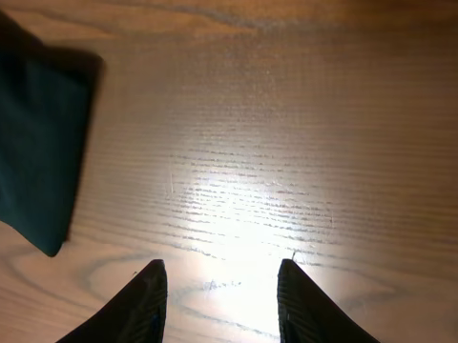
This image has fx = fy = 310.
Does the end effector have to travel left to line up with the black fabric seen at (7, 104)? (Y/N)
Y
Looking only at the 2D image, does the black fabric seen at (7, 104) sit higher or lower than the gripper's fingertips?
higher
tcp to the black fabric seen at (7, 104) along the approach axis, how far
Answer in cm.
17.4 centimetres
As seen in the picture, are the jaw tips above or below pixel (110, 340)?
above
